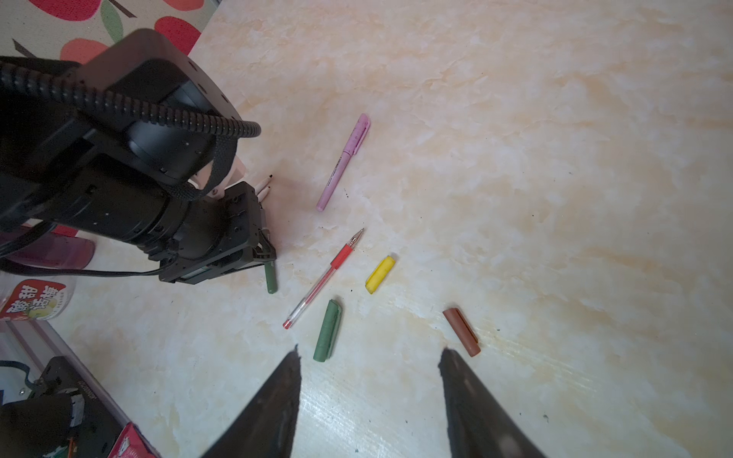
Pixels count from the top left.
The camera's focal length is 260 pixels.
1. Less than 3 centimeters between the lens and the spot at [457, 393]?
no
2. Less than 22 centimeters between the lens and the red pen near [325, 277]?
no
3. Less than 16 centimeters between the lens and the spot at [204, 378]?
no
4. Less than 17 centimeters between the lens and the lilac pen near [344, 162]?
no
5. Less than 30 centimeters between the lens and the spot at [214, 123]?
yes
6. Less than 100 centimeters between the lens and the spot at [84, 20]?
yes
